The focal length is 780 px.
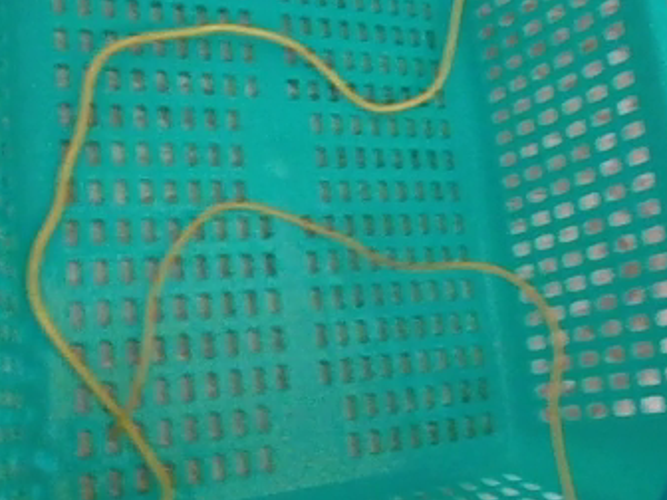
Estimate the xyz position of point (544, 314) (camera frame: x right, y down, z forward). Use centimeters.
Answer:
(9.2, 2.8, 33.0)

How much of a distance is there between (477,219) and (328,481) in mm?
135

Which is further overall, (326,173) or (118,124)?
(326,173)

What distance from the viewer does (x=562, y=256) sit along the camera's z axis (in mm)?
322

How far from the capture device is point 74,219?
0.30 meters

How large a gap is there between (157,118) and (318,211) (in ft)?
0.24

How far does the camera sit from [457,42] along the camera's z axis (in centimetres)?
37.1

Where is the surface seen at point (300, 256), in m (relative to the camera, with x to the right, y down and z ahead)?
(-0.013, 0.003, 0.323)

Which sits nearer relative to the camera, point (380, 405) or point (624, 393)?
point (624, 393)

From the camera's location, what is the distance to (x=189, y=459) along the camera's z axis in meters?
0.29

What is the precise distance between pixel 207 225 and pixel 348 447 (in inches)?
4.09

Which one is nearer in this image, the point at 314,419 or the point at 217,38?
the point at 314,419

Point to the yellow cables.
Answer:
(217,30)

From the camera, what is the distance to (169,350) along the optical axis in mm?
297

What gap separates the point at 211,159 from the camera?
0.32 metres

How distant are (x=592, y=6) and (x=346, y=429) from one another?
0.20 meters

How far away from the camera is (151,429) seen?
0.29 meters

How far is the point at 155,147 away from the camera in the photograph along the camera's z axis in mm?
313
